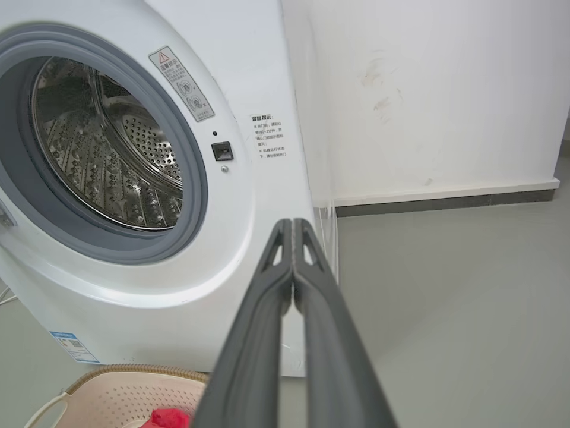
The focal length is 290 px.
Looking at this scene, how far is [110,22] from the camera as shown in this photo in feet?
0.962

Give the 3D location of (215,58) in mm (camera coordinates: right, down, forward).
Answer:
(-67, -150, 280)

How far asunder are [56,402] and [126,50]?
0.546 m

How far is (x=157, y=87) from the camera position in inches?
12.76

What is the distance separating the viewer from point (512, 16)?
676 mm

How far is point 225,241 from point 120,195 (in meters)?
0.481

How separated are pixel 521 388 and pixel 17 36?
35.17 inches

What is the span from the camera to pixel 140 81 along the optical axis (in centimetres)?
32.0

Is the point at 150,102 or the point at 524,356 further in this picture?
the point at 524,356

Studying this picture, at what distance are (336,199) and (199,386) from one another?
708 millimetres

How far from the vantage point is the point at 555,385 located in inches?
19.03

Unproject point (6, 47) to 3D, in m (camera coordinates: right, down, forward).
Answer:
(-0.322, -0.193, 0.322)

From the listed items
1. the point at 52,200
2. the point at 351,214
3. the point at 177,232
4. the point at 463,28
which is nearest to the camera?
the point at 177,232

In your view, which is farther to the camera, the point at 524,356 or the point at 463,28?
the point at 463,28

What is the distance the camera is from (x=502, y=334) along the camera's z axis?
58.4cm

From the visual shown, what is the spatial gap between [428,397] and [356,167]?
2.149 ft

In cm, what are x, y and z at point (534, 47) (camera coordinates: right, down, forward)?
(62.9, -42.0, 69.9)

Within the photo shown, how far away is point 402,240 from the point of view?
2.921ft

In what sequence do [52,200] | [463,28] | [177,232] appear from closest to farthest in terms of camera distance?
[177,232]
[52,200]
[463,28]

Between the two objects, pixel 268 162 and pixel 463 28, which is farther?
pixel 463 28

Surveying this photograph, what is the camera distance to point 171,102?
334mm

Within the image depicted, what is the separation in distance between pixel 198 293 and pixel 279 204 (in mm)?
227

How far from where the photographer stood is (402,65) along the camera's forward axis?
77.9 cm
